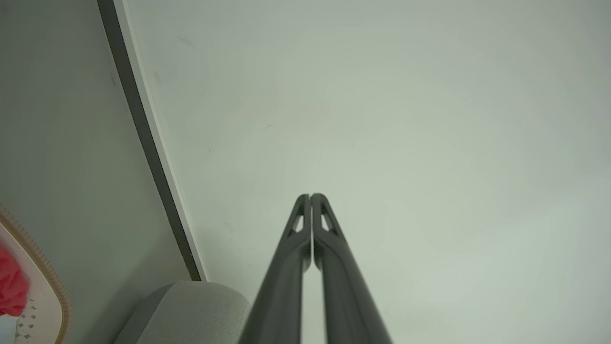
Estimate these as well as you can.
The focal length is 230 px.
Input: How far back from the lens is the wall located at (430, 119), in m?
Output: The wall located at (430, 119) sits 0.603 m from the camera.
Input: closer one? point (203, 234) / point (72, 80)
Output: In the depth comparison of point (203, 234) and point (72, 80), the closer one is point (72, 80).
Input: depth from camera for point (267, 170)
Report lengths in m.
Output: Seen from the camera, point (267, 170) lies at a depth of 0.691 m.
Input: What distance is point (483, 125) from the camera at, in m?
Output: The distance between the camera and point (483, 125) comes out to 0.601 m.
